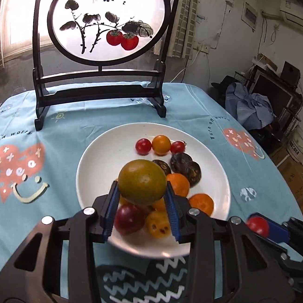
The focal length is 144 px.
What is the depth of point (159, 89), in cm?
38.9
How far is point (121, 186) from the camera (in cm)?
10.1
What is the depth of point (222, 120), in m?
0.41
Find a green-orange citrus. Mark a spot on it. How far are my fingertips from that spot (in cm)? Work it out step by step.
Where the fingertips would meet: pixel (140, 185), depth ≈ 13.1 cm
Green-orange citrus: pixel (142, 182), depth ≈ 9.6 cm
Forward = object depth - fingertip depth = 9.6 - 13.1 = -3.5 cm
Right of the fingertips ≈ 0.1 cm
Down from the fingertips ≈ -1.1 cm
Total distance = √(forward² + right² + down²) = √((-3.5)² + 0.1² + (-1.1)²) = 3.7 cm
